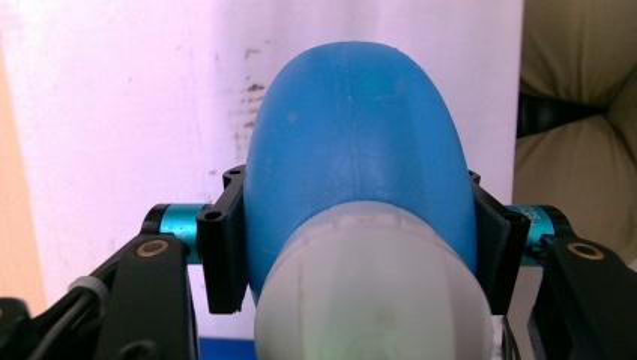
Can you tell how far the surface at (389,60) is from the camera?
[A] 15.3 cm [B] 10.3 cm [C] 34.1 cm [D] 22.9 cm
B
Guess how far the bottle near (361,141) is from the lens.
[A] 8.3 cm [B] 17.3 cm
A
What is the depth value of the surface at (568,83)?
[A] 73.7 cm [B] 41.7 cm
B
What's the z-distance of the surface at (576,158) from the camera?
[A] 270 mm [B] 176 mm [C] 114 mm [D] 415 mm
D
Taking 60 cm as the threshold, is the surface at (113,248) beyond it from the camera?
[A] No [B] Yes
A
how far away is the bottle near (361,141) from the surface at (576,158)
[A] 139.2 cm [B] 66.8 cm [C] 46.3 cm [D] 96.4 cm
C
